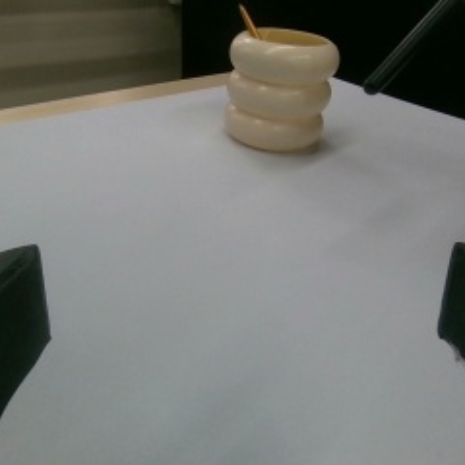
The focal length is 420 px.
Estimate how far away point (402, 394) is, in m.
0.201
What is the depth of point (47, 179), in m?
0.341
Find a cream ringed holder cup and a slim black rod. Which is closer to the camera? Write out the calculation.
Cream ringed holder cup: pixel (285, 62), depth ≈ 36.4 cm
Slim black rod: pixel (390, 66), depth ≈ 26.3 cm
Depths: 26.3 < 36.4
Closer: slim black rod
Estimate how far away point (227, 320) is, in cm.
23.1
